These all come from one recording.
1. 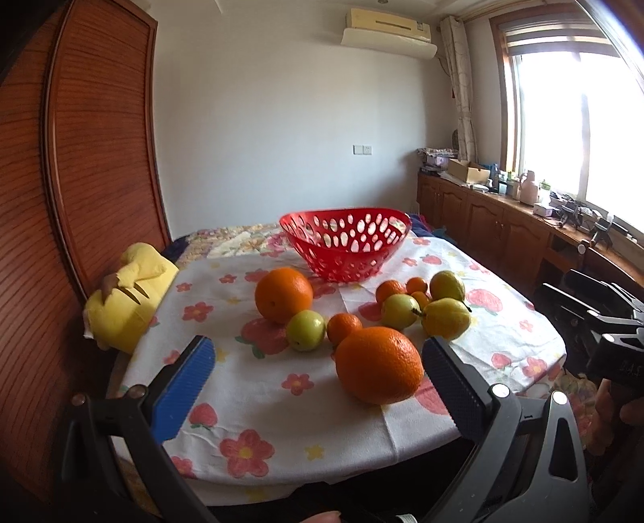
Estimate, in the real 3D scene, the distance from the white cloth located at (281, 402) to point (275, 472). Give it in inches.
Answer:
3.3 inches
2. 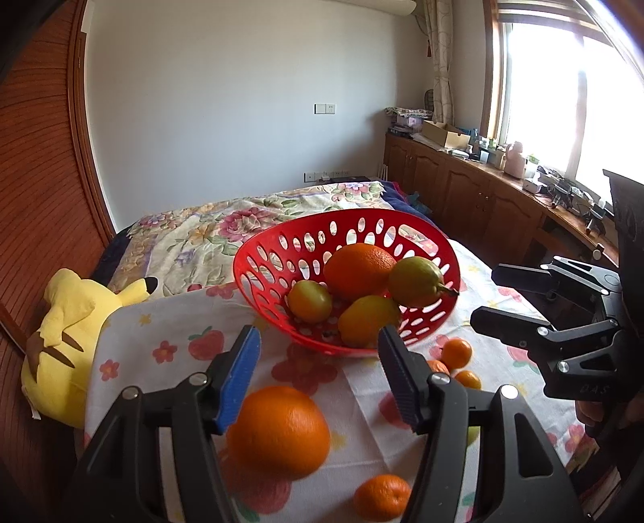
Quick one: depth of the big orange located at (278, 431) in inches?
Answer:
5.3 inches
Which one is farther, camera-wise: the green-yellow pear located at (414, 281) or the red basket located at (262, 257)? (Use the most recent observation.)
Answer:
the red basket
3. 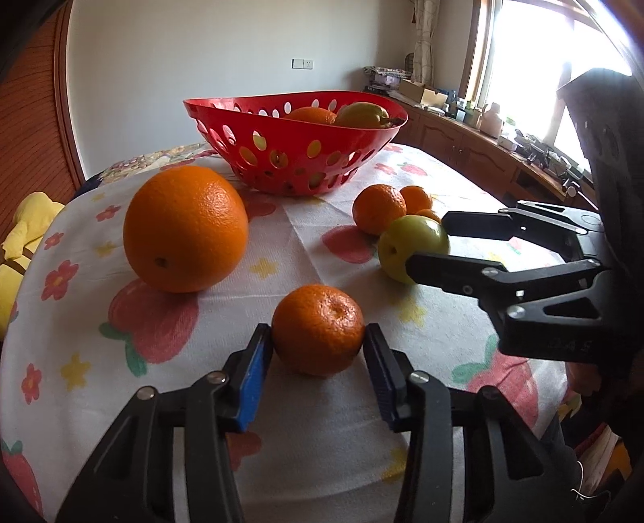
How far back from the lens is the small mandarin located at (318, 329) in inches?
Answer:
4.0 inches
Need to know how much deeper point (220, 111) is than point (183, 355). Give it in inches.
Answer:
0.8 inches
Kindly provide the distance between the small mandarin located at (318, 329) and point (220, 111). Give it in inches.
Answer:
6.3 inches
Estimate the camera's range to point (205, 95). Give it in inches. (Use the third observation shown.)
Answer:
54.9 inches
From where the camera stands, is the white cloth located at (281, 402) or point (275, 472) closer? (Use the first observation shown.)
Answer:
point (275, 472)
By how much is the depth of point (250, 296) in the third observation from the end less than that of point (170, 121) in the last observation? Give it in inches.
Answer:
39.0 inches
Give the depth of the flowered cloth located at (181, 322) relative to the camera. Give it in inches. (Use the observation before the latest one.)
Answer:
11.6 inches
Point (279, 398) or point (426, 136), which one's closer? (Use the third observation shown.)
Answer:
point (279, 398)
